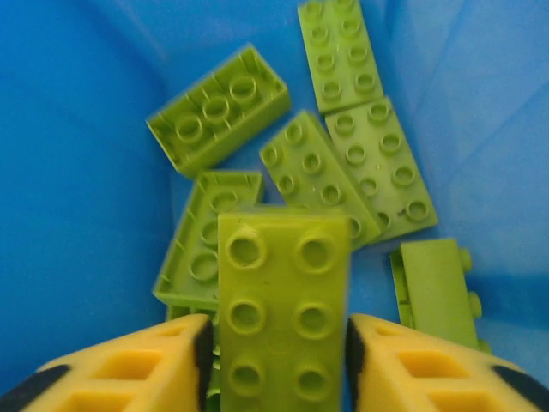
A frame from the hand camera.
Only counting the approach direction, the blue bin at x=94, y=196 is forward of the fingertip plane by 4.1 centimeters.
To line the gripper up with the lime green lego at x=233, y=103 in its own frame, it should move 2.2 centimeters left and 4.5 centimeters up.
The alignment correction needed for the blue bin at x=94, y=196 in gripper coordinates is 6.7 centimeters left and 2.2 centimeters up.
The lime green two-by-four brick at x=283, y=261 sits 2.8 centimeters from the gripper's fingertips.
